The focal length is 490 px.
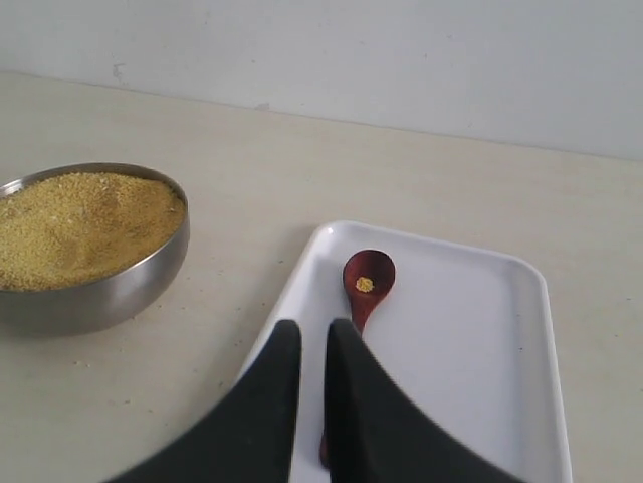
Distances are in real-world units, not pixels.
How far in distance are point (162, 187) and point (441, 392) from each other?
250 mm

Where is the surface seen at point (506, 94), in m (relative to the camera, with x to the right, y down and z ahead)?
(0.232, -0.157, 0.620)

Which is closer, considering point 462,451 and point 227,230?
point 462,451

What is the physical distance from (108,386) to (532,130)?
567mm

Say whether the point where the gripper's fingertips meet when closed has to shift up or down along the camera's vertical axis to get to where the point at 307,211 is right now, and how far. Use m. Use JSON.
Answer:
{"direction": "up", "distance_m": 0.041}

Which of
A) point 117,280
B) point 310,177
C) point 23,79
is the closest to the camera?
point 117,280

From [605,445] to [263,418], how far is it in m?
0.310

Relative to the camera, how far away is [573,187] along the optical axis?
1.858 ft

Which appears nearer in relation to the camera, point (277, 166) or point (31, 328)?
point (31, 328)

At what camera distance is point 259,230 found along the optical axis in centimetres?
45.8

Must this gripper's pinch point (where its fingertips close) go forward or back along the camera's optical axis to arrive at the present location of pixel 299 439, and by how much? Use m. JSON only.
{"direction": "forward", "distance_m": 0.171}

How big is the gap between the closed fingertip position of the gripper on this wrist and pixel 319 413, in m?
0.205

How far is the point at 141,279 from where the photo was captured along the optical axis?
0.304m

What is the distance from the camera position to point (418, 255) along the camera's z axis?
17.38 inches

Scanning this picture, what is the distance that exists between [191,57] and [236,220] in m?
0.308

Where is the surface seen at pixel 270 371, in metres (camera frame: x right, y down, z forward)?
(-0.009, 0.027, 0.088)

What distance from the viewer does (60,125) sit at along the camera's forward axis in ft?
1.998

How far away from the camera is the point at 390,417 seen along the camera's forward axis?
0.075 metres

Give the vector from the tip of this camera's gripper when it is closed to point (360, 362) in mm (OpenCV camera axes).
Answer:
(8, -5, -28)

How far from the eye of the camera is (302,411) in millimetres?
306

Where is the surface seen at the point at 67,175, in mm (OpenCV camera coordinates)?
(-197, -35, 388)

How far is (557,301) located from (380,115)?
13.81 inches

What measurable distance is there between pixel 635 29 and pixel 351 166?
347mm

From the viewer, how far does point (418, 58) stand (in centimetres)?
61.4

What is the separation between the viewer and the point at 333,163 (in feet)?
1.897

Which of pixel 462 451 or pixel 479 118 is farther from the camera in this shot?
pixel 479 118

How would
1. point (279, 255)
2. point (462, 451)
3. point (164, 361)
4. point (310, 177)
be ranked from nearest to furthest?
point (462, 451), point (164, 361), point (279, 255), point (310, 177)
